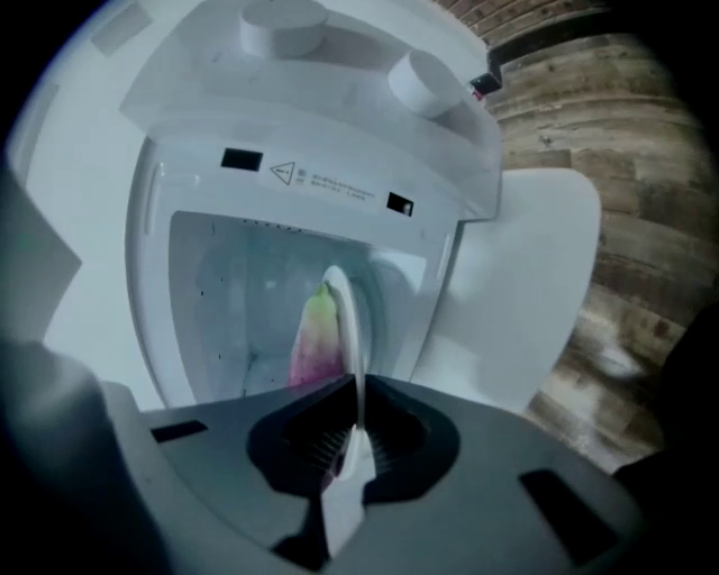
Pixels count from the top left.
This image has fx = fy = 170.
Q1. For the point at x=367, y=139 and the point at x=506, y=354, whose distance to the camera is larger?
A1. The point at x=506, y=354.

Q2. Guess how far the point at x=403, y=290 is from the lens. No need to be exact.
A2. 17cm.

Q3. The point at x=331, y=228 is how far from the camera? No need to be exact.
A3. 11cm.

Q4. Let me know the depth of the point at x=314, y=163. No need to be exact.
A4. 8cm.

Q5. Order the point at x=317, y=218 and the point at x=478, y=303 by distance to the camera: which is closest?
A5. The point at x=317, y=218.

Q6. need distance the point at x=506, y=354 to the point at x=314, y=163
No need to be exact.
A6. 18cm.

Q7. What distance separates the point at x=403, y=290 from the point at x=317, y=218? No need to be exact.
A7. 11cm.

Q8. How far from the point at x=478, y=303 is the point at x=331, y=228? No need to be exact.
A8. 13cm.

